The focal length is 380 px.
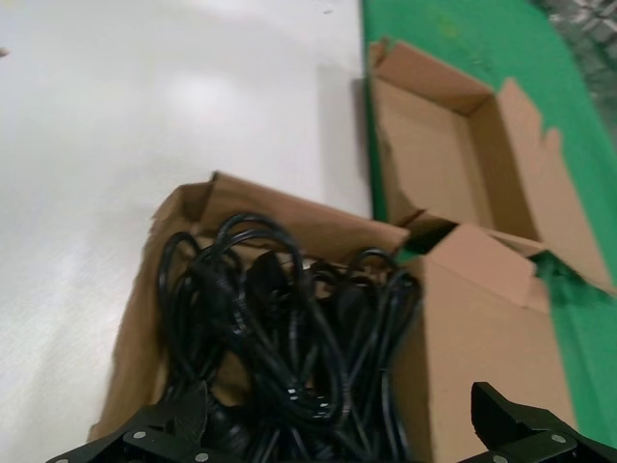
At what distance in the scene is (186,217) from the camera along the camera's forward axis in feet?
0.954

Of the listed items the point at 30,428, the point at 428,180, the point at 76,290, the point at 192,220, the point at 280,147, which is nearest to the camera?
the point at 30,428

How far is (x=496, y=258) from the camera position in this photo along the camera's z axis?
1.262 feet

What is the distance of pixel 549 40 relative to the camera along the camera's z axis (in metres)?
0.875

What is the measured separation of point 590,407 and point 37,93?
2.052 ft

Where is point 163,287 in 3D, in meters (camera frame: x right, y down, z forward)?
(-0.095, 0.035, 0.242)

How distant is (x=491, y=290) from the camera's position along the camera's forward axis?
397 millimetres

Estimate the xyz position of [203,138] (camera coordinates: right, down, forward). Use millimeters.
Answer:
(-100, -89, 353)

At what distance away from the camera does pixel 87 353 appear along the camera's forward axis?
242mm

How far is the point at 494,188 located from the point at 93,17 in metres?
0.492

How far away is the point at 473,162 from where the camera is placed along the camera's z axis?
0.519 metres

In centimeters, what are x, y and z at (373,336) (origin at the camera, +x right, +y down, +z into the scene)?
(4.6, 7.5, 27.7)

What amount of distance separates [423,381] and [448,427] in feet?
0.124

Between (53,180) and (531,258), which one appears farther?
(531,258)

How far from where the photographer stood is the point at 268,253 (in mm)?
297

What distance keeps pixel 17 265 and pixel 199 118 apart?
0.195m

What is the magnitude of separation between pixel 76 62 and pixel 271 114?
18.2 cm

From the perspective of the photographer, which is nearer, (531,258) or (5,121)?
(5,121)

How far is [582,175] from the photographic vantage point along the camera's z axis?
65.6 centimetres

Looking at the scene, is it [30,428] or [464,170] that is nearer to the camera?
[30,428]

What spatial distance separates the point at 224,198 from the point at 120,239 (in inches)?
3.33

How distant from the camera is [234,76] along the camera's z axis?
40.3cm

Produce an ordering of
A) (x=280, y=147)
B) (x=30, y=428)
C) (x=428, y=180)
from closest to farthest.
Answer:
(x=30, y=428) < (x=280, y=147) < (x=428, y=180)
